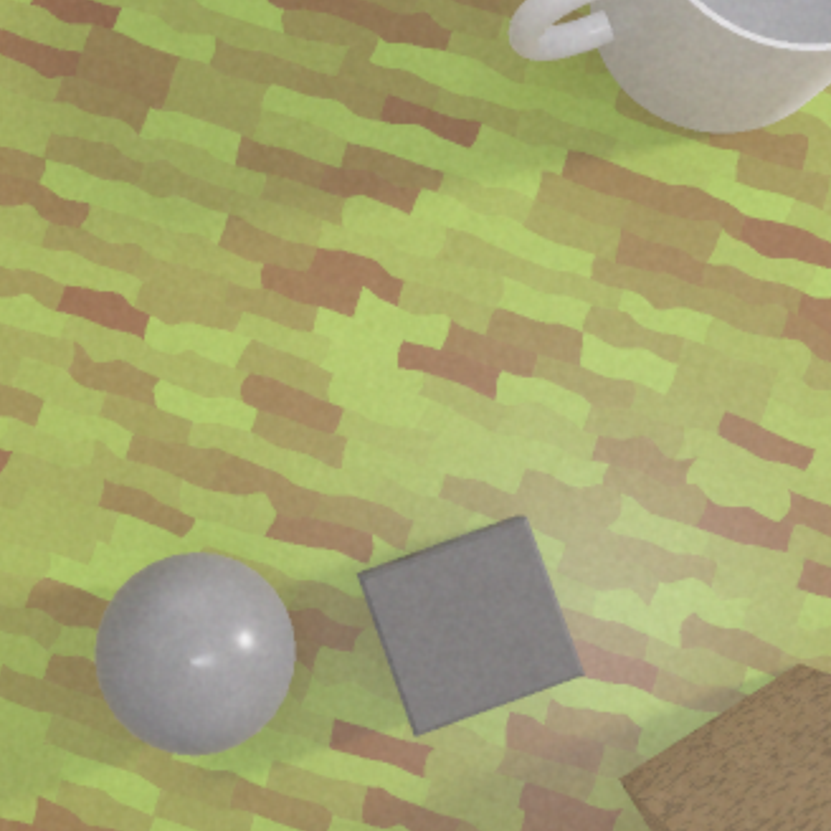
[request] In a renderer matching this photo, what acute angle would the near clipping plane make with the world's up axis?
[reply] 85°
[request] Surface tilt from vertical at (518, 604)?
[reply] 90°
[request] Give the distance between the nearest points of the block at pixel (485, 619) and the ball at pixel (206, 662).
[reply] 2.2cm
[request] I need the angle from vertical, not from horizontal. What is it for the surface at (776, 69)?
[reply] 1°
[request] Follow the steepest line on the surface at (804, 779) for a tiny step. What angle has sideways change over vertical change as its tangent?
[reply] 0°
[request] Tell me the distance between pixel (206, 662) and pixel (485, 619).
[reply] 8.1cm
